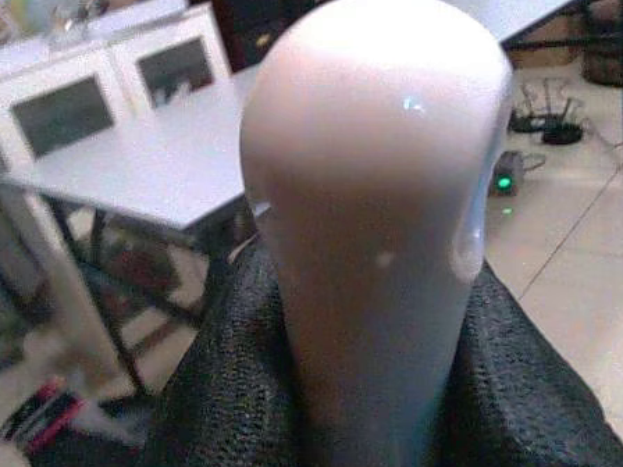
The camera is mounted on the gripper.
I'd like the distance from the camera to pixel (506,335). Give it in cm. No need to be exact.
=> 7 centimeters
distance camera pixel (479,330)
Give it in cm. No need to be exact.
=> 7 centimeters
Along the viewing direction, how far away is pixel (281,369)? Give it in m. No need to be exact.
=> 0.06 meters
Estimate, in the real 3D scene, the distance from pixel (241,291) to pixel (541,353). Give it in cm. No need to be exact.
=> 4 centimeters
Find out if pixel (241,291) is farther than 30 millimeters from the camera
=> yes
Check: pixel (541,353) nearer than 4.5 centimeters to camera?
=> no
